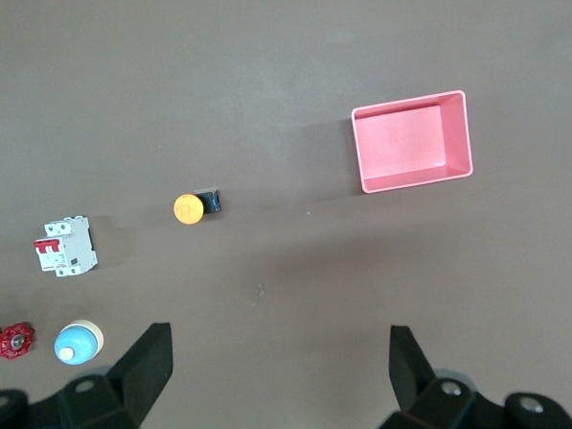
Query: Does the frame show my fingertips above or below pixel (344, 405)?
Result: above
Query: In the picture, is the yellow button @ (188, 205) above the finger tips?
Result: yes
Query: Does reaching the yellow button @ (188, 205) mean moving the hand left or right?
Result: left
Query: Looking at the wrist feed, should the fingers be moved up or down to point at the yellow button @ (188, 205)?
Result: up
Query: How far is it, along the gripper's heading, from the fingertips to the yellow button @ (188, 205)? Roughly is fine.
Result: 12 inches
